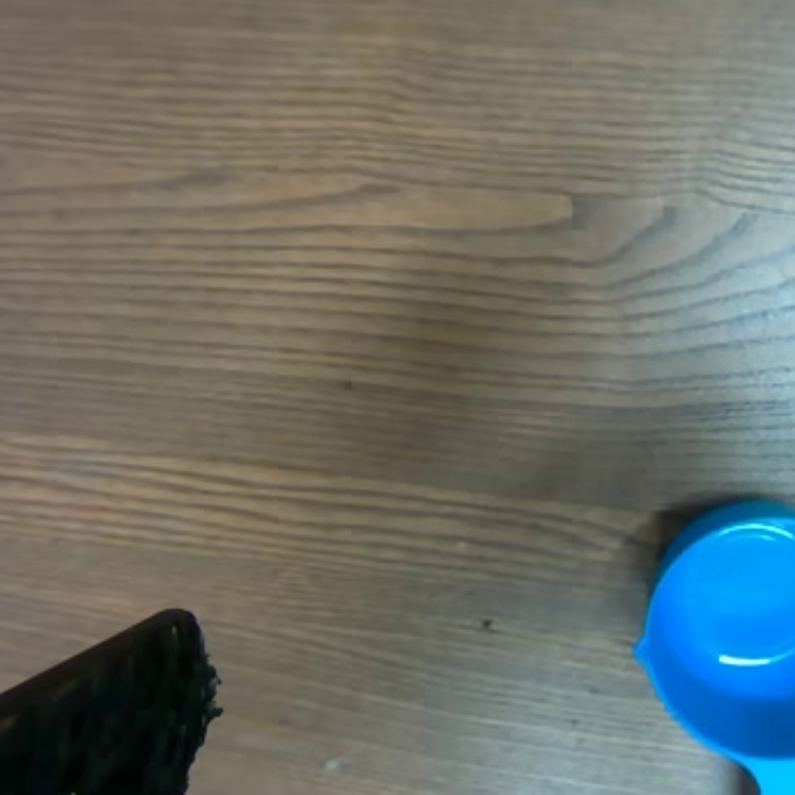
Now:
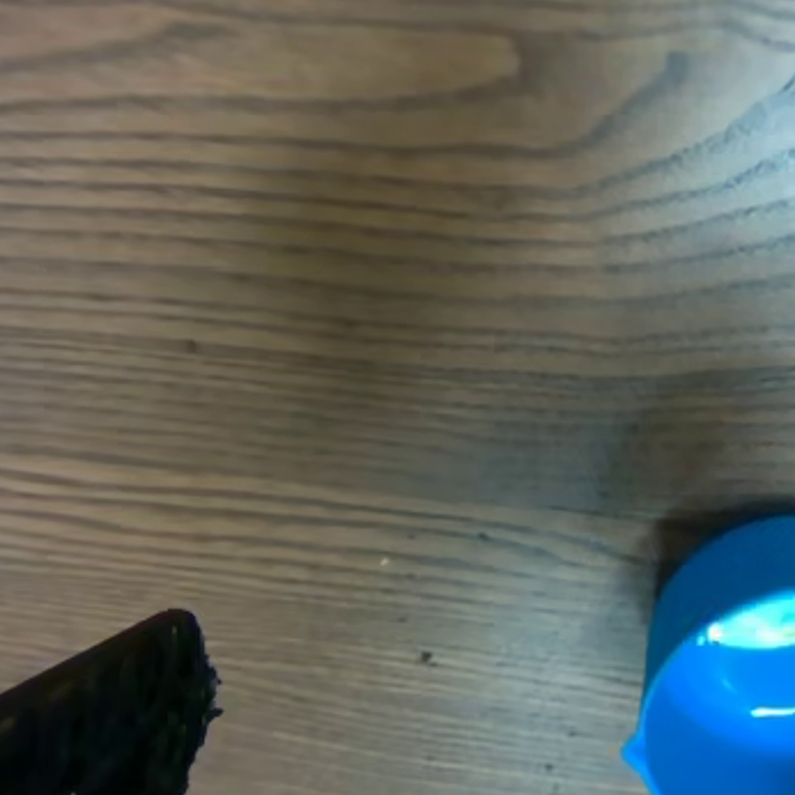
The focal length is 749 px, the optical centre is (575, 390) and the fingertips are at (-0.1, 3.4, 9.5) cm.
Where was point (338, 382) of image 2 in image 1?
[443, 410]
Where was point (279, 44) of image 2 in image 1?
[429, 197]
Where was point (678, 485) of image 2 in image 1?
[672, 485]
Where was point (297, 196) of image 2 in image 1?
[430, 286]
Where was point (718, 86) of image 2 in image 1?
[693, 226]
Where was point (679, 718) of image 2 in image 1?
[673, 653]
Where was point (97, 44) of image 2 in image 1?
[317, 195]
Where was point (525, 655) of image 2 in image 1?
[561, 623]
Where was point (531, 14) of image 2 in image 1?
[581, 183]
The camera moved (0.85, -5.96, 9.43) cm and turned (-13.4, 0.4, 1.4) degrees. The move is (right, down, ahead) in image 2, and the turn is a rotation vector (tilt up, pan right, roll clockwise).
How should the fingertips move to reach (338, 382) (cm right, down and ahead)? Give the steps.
In image 1: (443, 410)
Lens distortion: small
With the camera's turn undone = (443, 410) rotated by (13.4, -0.4, -1.4) degrees = (433, 236)
Shift in y = 236 - 382 = -146 px
Pixels from centre = 236 - 390 = -154 px
Depth = (focal length * move down - pixels from centre * move ahead) / shift = (749 * (-5.96) - (-154) * 9.43) / (-146) = (-4464.04 - (-1452.22)) / (-146) = -3011.82 / (-146) = 20.6 cm
Right of the camera = (x - centre x) * depth / focal length = (338 - 575) * 20.6 / 749 = -6.5 cm
Down from the camera = (y - centre y) * depth / focal length = (382 - 390) * 20.6 / 749 = -0.2 cm
Offset = (right, down, depth) - fingertips = (-6.5, -0.2, 20.6) - (-0.1, 3.4, 9.5) = (-6.4, -3.6, 11.1) cm
Between the fingers? no
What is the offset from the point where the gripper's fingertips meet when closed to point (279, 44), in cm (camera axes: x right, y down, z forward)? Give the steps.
In image 1: (429, 197)
Lens distortion: small
With the camera's turn undone = (429, 197) rotated by (13.4, -0.4, -1.4) degrees = (402, -2)
Shift in x = 402 - 279 = 123 px
Pixels from centre = 402 - 575 = -173 px
Depth = (focal length * move right - pixels from centre * move ahead) / shift = (749 * 0.85 - (-173) * 9.43) / 123 = (636.65 - (-1631.39)) / 123 = 2268.04 / 123 = 18.4 cm
Right of the camera = (x - centre x) * depth / focal length = (279 - 575) * 18.4 / 749 = -7.3 cm
Down from the camera = (y - centre y) * depth / focal length = (44 - 390) * 18.4 / 749 = -8.5 cm
Offset = (right, down, depth) - fingertips = (-7.3, -8.5, 18.4) - (-0.1, 3.4, 9.5) = (-7.2, -11.9, 8.9) cm
Between the fingers? no
